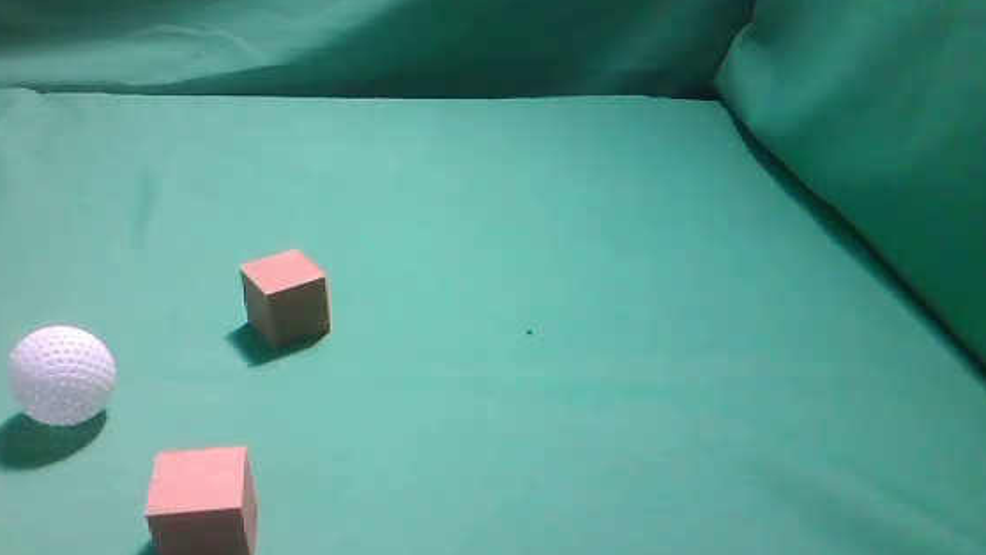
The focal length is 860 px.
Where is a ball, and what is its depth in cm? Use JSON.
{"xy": [62, 373], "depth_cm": 33.0}
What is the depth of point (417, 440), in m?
0.347
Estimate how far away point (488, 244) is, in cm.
48.1
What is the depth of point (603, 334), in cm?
40.9
